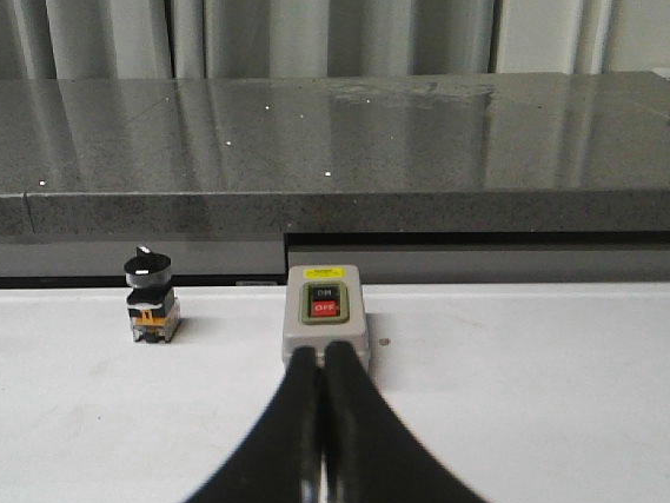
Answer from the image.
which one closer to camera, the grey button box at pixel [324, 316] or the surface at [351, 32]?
The grey button box at pixel [324, 316].
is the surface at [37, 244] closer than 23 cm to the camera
No.
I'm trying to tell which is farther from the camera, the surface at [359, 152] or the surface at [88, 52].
The surface at [88, 52].
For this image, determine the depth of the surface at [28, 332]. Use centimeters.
~47.7 cm.
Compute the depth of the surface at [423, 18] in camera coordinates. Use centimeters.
~103.2 cm.
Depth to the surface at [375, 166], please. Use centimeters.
~56.6 cm.
